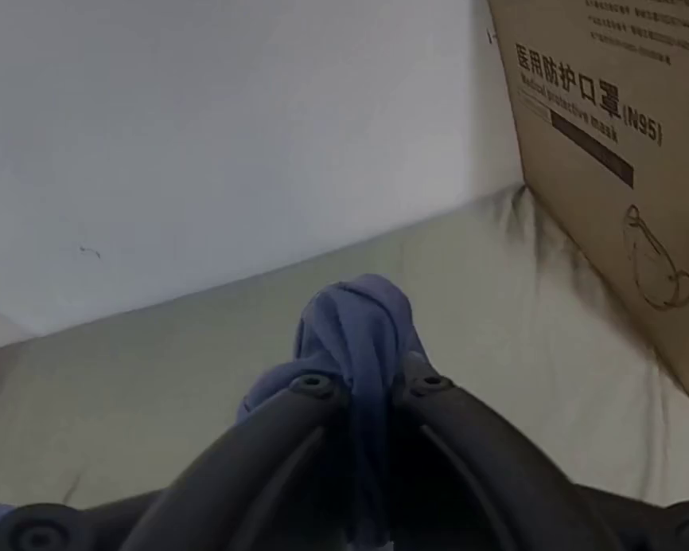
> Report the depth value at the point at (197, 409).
It's roughly 681mm from the lens.
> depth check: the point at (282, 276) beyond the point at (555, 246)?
yep
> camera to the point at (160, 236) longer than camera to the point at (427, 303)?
yep
